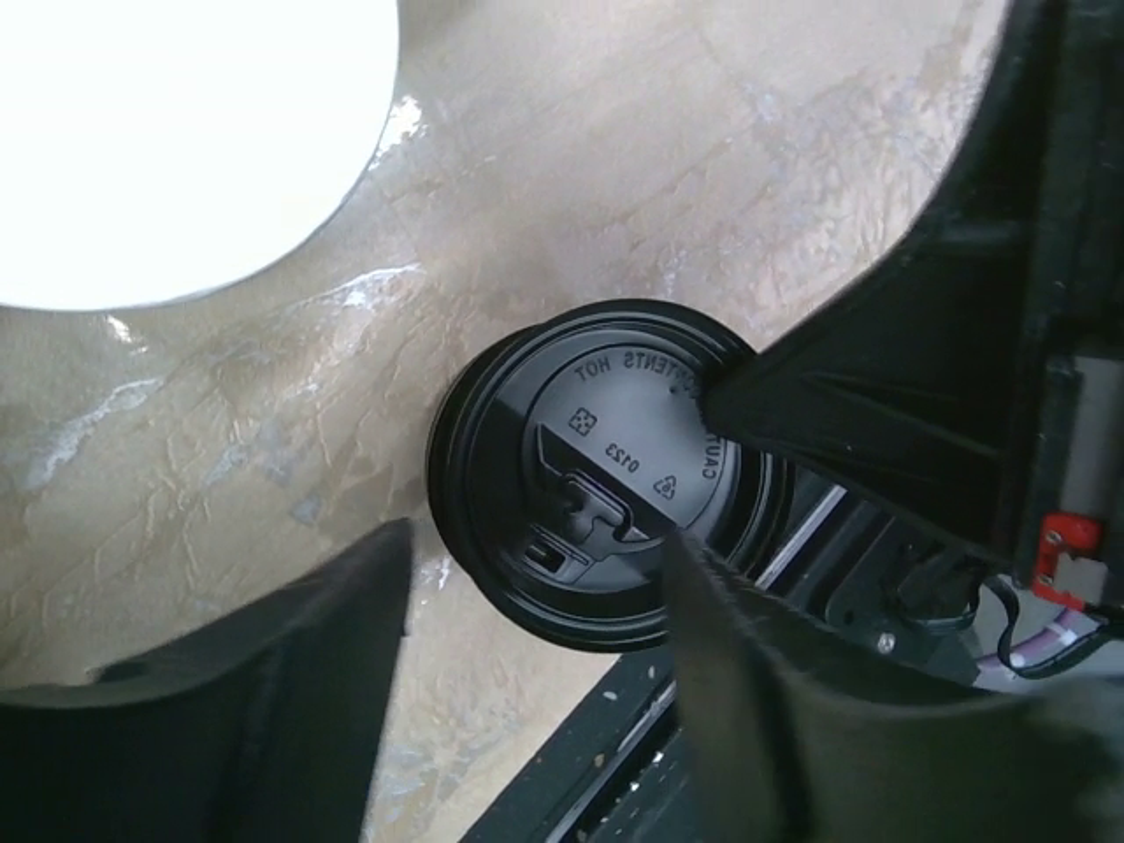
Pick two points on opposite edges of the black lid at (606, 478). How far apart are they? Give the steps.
True size ≈ 9.0 cm
Edges: (554, 321), (661, 640)
Apparent size = √((661 - 554)² + (640 - 321)²) = 336 px
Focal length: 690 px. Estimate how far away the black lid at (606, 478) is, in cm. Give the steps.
Distance from the camera = focal length · true size / apparent size = 690 · 9.0 / 336 = 18.5 cm
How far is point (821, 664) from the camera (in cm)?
7.6
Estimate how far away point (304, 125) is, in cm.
10.4
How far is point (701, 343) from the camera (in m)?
0.181
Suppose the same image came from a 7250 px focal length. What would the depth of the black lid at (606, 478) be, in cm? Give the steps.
Distance from the camera = focal length · true size / apparent size = 7250 · 9.0 / 336 = 194.2 cm
